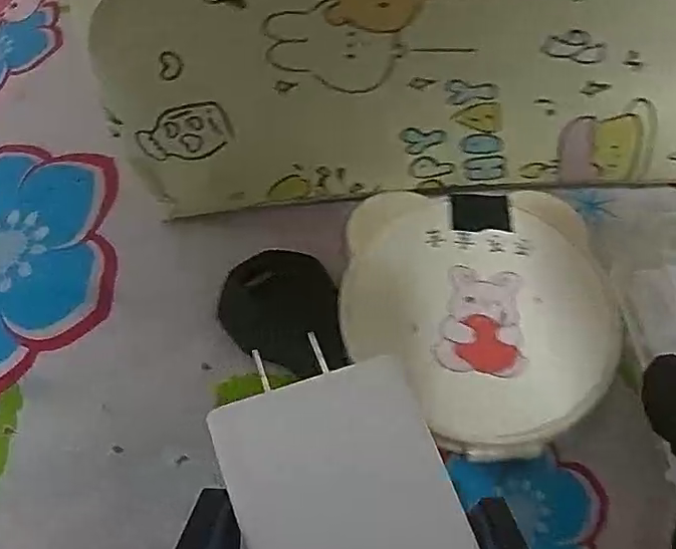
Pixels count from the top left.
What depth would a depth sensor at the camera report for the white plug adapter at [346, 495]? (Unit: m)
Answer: 0.101 m
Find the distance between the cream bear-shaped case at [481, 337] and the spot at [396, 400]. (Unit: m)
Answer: 0.047 m
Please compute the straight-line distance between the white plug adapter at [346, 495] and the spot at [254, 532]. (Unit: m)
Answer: 0.017 m
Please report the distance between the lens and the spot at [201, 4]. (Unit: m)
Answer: 0.114 m
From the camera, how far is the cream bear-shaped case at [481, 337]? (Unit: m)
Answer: 0.149 m
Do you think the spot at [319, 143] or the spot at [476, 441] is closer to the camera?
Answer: the spot at [476, 441]
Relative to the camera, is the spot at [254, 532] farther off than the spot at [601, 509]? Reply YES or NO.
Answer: NO
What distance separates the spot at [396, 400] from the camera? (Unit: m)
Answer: 0.110 m
